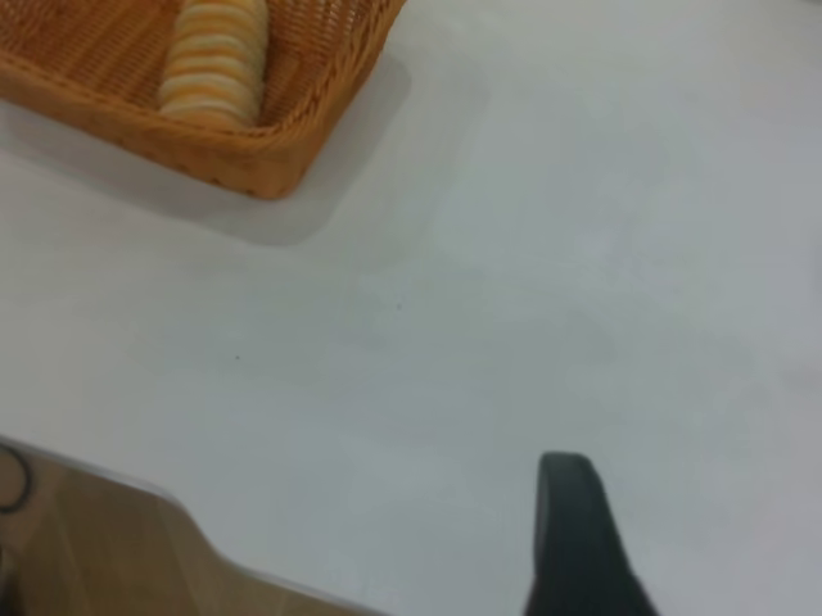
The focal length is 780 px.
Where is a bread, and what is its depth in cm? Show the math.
Location: (217, 58)
Opposite edges: (168, 57), (265, 66)
Size in the image = sqrt((265 - 168)^2 + (66 - 57)^2) = 97 px
Real size: about 6.5 cm
Depth = focal length * real size / size in the image = 780 * 6.5 / 97 = 52.3 cm
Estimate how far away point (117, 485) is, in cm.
41.5
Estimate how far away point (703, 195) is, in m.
0.550
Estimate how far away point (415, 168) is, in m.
0.541
